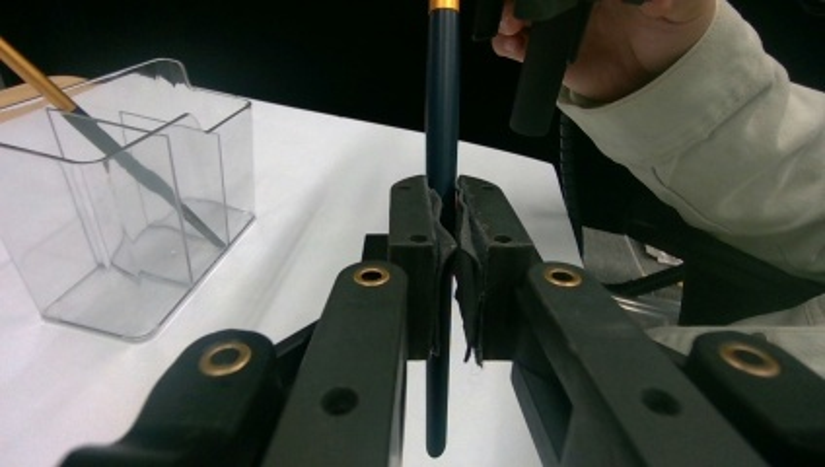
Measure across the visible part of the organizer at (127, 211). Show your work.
Actual size: about 14.7 cm
Opposite edges: (127, 69), (127, 337)
Apparent size = 337 - 69 = 268 px
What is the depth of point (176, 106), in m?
0.269
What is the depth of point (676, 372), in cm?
5.6
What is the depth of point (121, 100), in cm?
23.3
